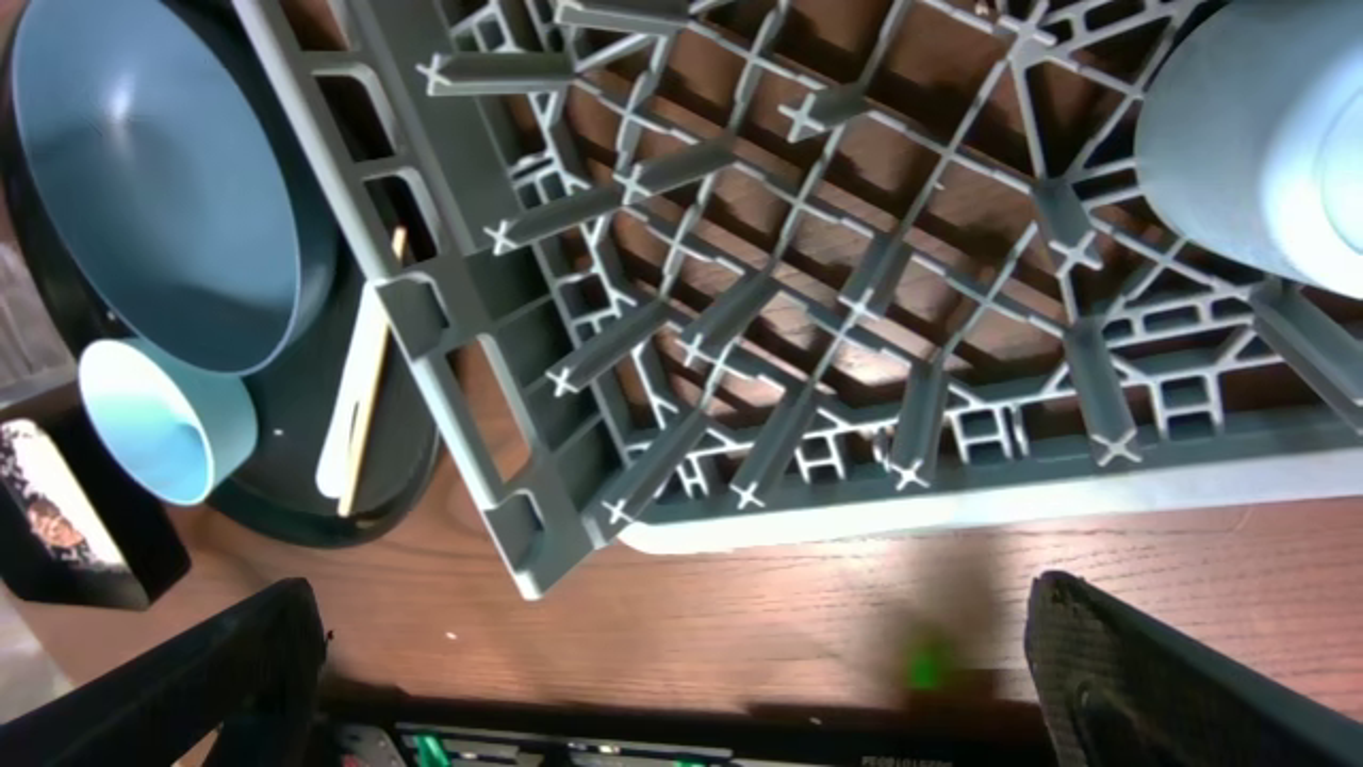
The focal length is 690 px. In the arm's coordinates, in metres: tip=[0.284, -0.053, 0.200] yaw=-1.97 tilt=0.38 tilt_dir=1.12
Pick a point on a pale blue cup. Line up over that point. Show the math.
Pale blue cup: pixel (1257, 148)
Going straight down, the gripper lands at: (874, 271)
Gap right in the image ~ 0.083 m
Gap up in the image ~ 0.058 m
Image right, in the arm's axes = (cos(yaw), sin(yaw)) = (cos(-1.97), sin(-1.97)) = (-0.389, -0.921)
Image up, in the arm's axes = (-sin(yaw), cos(yaw)) = (0.921, -0.389)
Move = gap right * image right + gap up * image up = 0.083 * (-0.389, -0.921) + 0.058 * (0.921, -0.389) = (0.021, -0.099) m
Target = tip + move = (0.284, -0.053) + (0.021, -0.099) = (0.305, -0.152) m
Length of the move = sqrt(0.021**2 + (-0.099)**2) = 0.101 m
Already lined up (within 0.02 m)? 0.101 >= 0.02, so no
